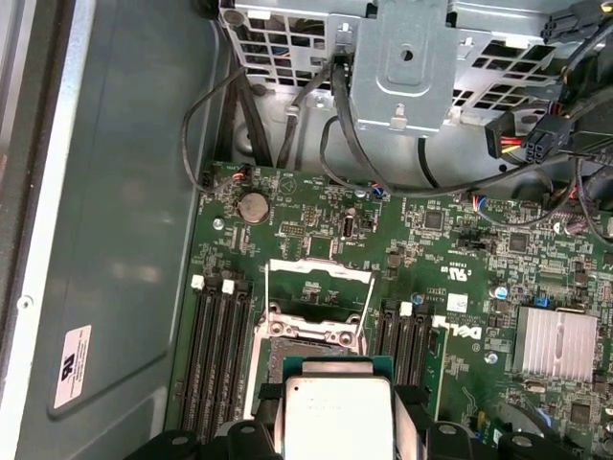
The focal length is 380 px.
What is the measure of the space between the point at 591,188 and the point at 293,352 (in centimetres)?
22.6

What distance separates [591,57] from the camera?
0.186m

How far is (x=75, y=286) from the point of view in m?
0.147

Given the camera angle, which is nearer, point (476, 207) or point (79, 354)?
point (79, 354)

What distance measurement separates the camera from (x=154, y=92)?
0.188 meters

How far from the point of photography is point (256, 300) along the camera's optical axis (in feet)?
0.853

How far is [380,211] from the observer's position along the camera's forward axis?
10.26 inches

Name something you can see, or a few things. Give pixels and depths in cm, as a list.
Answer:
- finned heatsink (561,349): 23.9 cm
- metal drive cage (411,57): 18.3 cm
- cpu cover (319,265): 25.8 cm

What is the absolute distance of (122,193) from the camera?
0.172m

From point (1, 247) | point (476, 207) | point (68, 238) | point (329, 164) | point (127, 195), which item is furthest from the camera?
point (329, 164)

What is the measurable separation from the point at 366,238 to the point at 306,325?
0.071 m

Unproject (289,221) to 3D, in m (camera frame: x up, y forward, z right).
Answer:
(0.009, 0.263, -0.012)

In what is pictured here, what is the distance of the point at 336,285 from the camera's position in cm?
25.9

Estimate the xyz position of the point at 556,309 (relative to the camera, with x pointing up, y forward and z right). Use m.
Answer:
(-0.049, 0.248, 0.166)

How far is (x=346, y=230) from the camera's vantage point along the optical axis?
251 millimetres

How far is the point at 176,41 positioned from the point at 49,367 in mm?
169

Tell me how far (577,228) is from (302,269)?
18.5 cm

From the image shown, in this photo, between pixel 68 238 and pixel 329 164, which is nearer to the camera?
pixel 68 238
